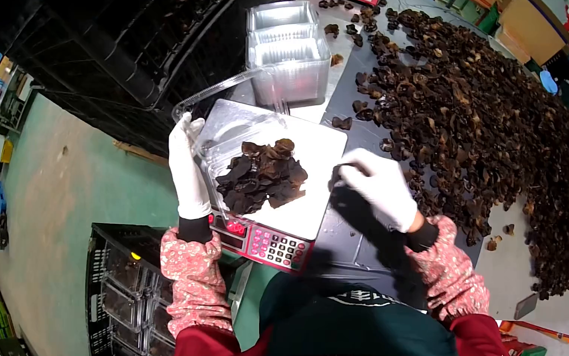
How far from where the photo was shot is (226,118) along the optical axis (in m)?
0.457

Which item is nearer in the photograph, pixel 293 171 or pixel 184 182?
pixel 184 182

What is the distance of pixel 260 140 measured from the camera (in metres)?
0.447

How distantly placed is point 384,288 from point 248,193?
0.379 meters

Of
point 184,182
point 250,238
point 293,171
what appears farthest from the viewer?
point 250,238

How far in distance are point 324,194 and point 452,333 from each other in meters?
0.321

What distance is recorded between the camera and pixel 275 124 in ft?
1.476

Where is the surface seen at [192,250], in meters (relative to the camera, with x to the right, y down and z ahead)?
(-0.135, 0.103, 0.300)

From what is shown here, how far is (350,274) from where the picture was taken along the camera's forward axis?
47.8cm

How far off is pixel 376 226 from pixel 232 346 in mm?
401

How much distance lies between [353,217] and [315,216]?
137 millimetres

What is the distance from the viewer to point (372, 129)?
54.3 centimetres

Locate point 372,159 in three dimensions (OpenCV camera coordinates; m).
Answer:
(0.122, -0.028, 0.304)

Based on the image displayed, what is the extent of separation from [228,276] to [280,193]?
42.6cm

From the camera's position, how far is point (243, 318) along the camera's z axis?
1172 mm

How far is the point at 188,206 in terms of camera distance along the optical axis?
12.23 inches

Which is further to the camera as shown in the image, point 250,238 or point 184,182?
point 250,238

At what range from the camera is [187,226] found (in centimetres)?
31.6

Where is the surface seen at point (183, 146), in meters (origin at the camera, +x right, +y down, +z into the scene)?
(-0.142, -0.045, 0.297)

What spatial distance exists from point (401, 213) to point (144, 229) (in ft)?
2.499

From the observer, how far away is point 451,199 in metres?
0.464

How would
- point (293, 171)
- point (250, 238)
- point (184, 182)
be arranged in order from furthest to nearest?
point (250, 238) > point (293, 171) > point (184, 182)
